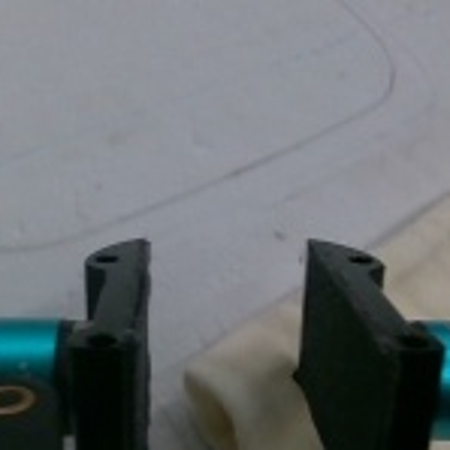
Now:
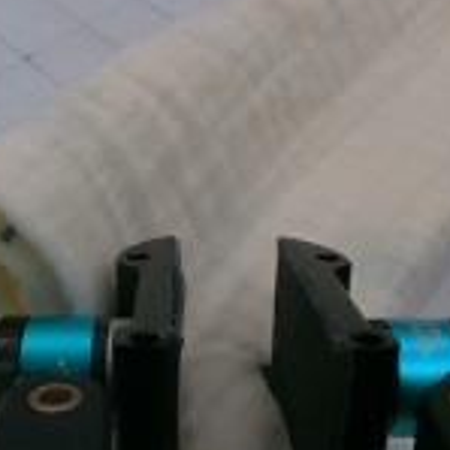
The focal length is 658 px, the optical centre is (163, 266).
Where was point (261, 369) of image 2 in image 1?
moved
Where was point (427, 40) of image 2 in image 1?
out of view
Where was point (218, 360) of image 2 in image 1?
moved
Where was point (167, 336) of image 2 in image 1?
on the gripper
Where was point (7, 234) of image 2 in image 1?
out of view
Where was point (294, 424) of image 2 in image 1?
on the gripper
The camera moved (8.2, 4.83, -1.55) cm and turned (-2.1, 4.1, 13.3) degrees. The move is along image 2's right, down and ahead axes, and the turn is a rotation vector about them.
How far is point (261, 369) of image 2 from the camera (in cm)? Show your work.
Match in image 1: it moved, so can't triangulate
Estimated depth: about 9.8 cm
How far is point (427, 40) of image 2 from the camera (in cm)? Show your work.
Match in image 1: out of view, so can't triangulate
Estimated depth: about 17.5 cm
